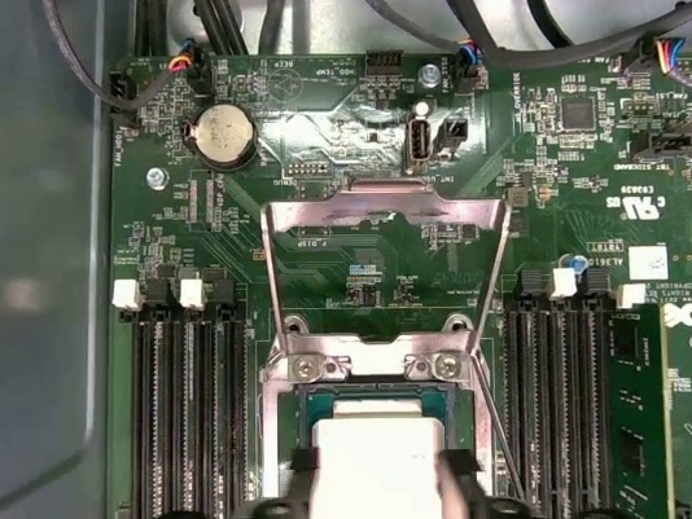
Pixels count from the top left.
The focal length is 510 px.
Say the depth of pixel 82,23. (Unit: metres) 0.164 metres
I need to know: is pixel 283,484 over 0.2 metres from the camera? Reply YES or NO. NO
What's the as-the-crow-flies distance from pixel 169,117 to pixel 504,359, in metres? 0.142 metres
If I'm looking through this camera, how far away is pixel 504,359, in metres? 0.171 metres
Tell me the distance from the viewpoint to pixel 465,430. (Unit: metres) 0.168 metres
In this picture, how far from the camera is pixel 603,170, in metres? 0.177 metres
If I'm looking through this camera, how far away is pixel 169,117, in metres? 0.179 metres
